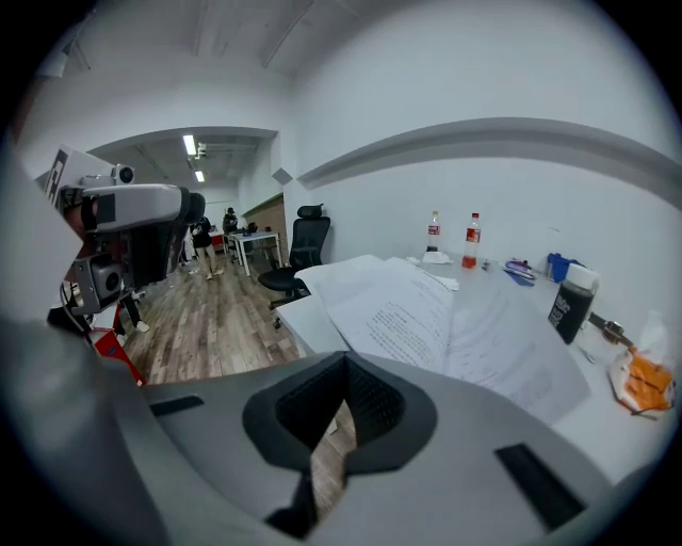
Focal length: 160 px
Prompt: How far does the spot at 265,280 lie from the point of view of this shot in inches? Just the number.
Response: 56.8

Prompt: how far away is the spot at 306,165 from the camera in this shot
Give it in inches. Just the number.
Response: 63.5

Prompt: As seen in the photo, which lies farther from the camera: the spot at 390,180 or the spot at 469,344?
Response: spot at 390,180

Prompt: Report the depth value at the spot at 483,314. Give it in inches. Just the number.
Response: 12.3

